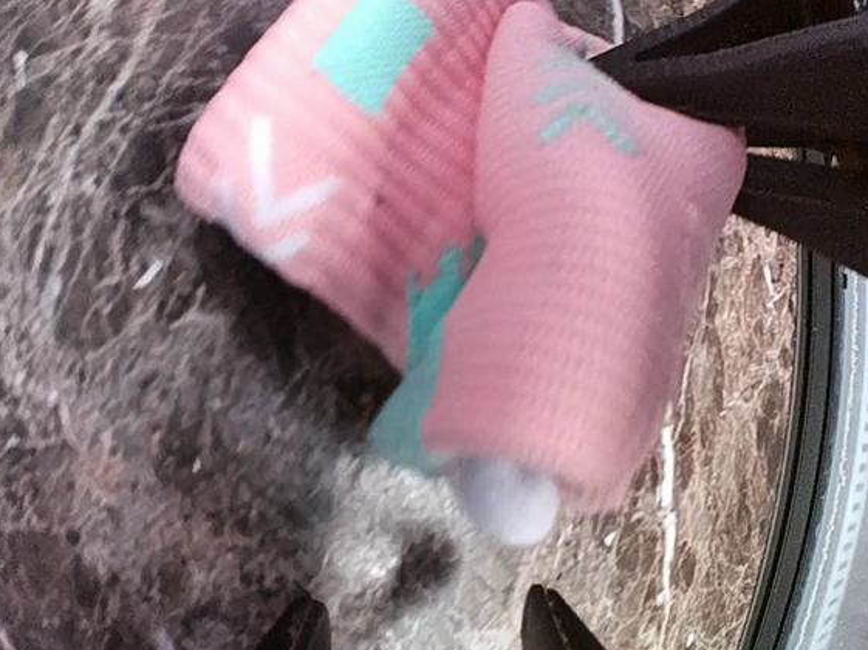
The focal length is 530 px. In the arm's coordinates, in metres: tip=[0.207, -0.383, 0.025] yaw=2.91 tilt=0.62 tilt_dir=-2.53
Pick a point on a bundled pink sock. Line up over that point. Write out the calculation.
Bundled pink sock: at (415, 132)
Spot straight below the gripper: (401, 594)
Gap right in the picture ≈ -0.008 m, after correcting for the viewing angle (in raw pixels, the point is right of the landing spot)
Gap up in the picture ≈ 0.085 m
Picture right, in the arm's axes = (cos(yaw), sin(yaw)) = (cos(2.91), sin(2.91)) = (-0.973, 0.230)
Picture up, in the arm's axes = (-sin(yaw), cos(yaw)) = (-0.230, -0.973)
Move = gap right × picture right + gap up × picture up = -0.008 × (-0.973, 0.230) + 0.085 × (-0.230, -0.973) = (-0.012, -0.085) m
Goal = tip + move = (0.207, -0.383) + (-0.012, -0.085) = (0.195, -0.468) m
Length of the move = √((-0.012)² + (-0.085)²) = 0.086 m
Lined up already (within 0.02 m)? 0.086 ≥ 0.02, so no
